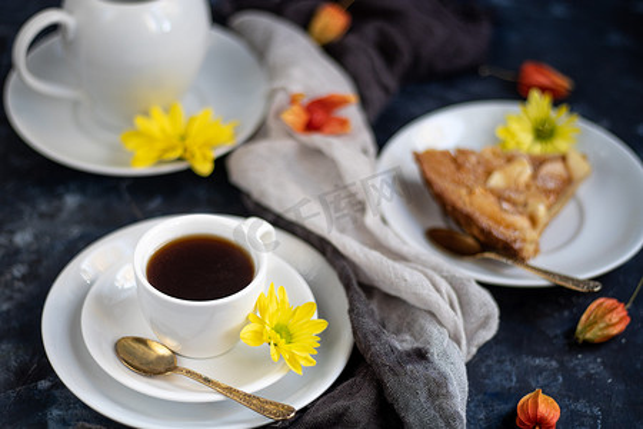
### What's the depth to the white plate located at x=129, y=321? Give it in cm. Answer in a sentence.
I'd say 66.6 centimeters.

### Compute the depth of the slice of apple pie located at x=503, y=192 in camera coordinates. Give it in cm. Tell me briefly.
Roughly 77.5 centimeters from the viewpoint.

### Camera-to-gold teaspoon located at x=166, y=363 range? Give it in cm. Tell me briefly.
Maybe 64.1 centimeters.

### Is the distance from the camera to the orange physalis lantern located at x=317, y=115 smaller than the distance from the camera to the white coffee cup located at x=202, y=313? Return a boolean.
False

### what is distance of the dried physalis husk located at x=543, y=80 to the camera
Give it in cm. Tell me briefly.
90.6 centimeters, roughly.

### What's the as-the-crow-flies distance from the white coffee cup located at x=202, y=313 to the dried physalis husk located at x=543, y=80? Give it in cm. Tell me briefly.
approx 40.3 centimeters

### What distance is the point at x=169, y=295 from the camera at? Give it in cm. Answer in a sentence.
I'd estimate 63.4 centimeters.

